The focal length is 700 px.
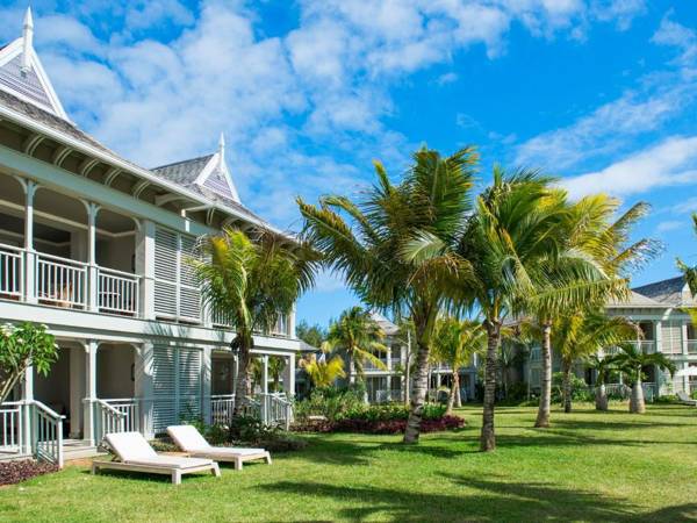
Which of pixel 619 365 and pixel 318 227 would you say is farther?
pixel 619 365

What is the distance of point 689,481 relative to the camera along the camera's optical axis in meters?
11.5

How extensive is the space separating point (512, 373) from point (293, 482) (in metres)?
43.6

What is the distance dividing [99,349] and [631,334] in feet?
68.2

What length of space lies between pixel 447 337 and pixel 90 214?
18.1m

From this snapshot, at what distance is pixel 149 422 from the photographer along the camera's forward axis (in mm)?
16547

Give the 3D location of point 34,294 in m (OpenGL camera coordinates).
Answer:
(-6.07, -0.64, -13.55)

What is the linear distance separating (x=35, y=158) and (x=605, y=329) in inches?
863

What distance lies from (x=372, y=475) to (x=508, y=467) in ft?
9.07

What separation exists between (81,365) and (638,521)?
13486 millimetres

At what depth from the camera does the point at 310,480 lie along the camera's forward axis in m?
11.3

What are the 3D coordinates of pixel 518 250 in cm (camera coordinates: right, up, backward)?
(357, 23, -1473)

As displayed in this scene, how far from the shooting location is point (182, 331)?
17906mm

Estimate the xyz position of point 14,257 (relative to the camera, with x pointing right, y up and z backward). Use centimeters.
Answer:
(-636, 8, -1338)

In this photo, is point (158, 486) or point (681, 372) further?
point (681, 372)

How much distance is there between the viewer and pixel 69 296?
56.2 feet

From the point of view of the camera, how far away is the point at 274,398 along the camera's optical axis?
21953mm

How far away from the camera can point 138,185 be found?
16.6 metres

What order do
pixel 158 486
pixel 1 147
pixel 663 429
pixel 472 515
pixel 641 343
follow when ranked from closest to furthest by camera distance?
pixel 472 515
pixel 158 486
pixel 1 147
pixel 663 429
pixel 641 343

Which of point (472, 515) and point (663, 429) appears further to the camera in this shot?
point (663, 429)

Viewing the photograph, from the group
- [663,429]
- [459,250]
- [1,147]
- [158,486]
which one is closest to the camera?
[158,486]

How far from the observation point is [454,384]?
3253cm

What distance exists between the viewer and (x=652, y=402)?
131 ft
